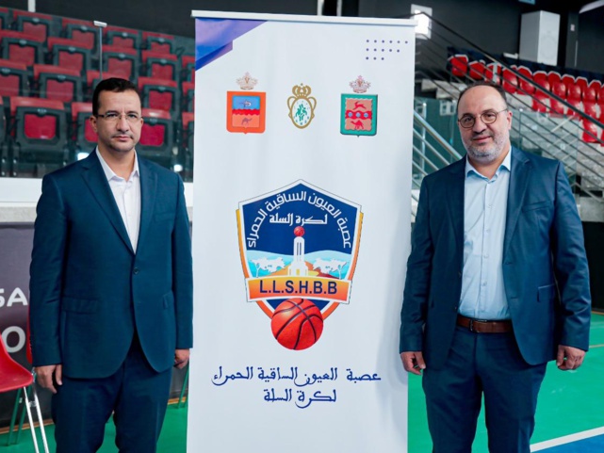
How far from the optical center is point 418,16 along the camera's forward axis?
10.2 m

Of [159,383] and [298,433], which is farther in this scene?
[298,433]

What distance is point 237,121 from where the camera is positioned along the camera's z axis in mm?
2629

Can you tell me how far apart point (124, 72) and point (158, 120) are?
59cm

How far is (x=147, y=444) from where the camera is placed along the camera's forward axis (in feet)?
7.11

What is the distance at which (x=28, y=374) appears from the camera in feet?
10.6

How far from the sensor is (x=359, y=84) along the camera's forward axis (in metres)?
2.62

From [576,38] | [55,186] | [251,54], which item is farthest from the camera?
[576,38]

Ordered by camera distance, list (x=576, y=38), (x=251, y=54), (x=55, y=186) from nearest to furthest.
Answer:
(x=55, y=186) → (x=251, y=54) → (x=576, y=38)

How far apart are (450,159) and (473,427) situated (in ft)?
12.3

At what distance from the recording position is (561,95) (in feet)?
39.7

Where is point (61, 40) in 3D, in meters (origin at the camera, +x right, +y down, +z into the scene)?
(-1.99, -1.54, 5.32)

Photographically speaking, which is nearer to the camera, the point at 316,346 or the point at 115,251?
the point at 115,251

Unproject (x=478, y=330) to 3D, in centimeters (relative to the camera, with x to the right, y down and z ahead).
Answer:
(61, 36, 226)

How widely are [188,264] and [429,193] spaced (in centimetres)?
92

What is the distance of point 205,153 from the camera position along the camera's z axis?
262cm

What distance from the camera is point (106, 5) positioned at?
9.23 metres

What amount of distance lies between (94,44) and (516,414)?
14.3 ft

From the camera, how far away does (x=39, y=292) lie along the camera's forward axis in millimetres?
2033

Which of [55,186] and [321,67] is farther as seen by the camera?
[321,67]

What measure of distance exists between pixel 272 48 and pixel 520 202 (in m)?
1.14

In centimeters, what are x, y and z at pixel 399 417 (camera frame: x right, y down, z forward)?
(40, 79, 267)

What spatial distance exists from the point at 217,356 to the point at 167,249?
0.64 m
